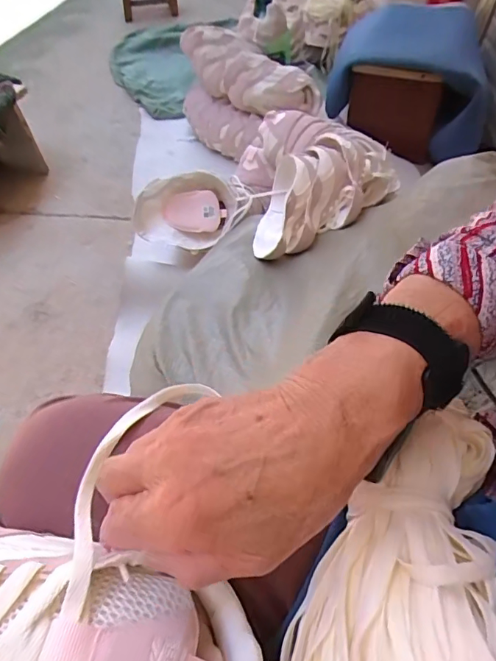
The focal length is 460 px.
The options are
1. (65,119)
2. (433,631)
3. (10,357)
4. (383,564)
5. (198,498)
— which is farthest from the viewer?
(65,119)

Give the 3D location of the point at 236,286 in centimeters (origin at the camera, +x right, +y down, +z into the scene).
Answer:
(-1.8, -6.9, 73.6)

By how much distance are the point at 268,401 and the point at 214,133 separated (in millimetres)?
1404

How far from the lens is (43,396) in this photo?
2.773 feet

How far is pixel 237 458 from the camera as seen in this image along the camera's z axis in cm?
18.4

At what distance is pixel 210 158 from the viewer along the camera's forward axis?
1488mm

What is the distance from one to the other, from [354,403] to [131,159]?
4.705ft

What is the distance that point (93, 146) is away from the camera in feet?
4.974

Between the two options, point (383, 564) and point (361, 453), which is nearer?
point (361, 453)

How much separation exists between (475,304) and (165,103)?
1750 millimetres

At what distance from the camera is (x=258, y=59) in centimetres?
136.9

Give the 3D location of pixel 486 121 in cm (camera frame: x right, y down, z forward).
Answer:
(69.4, -60.8, 134.7)

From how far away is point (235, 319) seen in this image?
693 millimetres

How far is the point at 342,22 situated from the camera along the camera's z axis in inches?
81.50

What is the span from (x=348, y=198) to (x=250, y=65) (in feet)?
2.539

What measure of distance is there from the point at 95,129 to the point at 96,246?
0.690 metres

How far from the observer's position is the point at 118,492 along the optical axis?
0.210 m

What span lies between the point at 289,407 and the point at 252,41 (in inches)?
61.04

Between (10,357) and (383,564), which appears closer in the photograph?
(383,564)

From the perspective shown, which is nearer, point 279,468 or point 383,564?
point 279,468

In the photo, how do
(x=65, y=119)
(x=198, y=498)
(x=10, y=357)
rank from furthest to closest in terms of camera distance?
(x=65, y=119), (x=10, y=357), (x=198, y=498)

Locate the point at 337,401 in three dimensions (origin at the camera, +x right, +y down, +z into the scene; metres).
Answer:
(0.037, 0.030, 0.194)

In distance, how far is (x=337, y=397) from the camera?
196 millimetres
